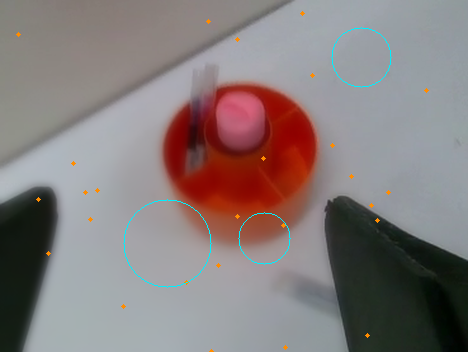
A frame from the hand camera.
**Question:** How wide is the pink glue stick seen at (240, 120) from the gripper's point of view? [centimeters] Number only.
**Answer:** 4.4

